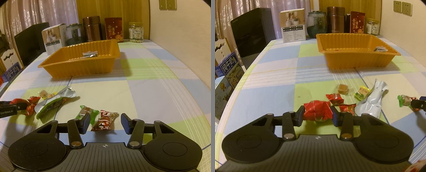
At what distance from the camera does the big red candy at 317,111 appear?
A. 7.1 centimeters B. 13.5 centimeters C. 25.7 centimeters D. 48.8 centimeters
B
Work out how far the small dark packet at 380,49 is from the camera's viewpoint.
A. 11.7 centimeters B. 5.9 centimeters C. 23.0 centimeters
C
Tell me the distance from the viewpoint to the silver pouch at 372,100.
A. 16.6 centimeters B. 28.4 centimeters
A
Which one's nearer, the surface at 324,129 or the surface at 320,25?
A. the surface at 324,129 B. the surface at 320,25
A
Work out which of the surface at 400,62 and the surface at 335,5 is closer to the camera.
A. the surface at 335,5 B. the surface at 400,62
B
